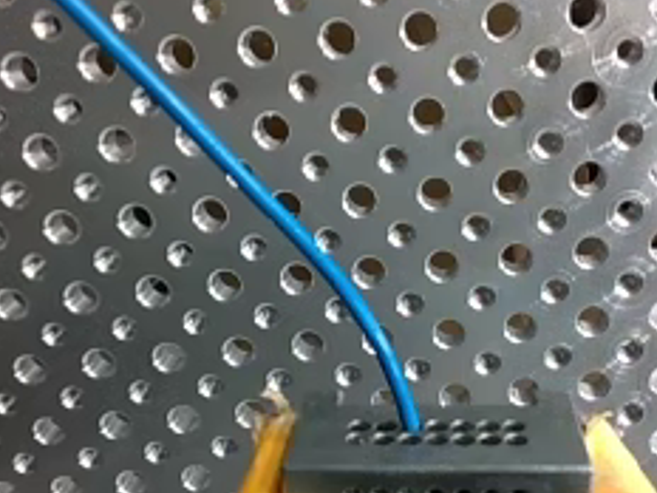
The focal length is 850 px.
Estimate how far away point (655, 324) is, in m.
0.238
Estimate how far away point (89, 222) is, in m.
0.226
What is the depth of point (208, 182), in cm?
22.2
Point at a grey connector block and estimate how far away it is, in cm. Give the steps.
Pixel: (480, 477)
Endpoints: (287, 466), (587, 466)
Apparent size = 587 - 287 = 300 px
True size ~ 4.0 cm
Depth = focal length * true size / apparent size = 850 * 4.0 / 300 = 11.3 cm
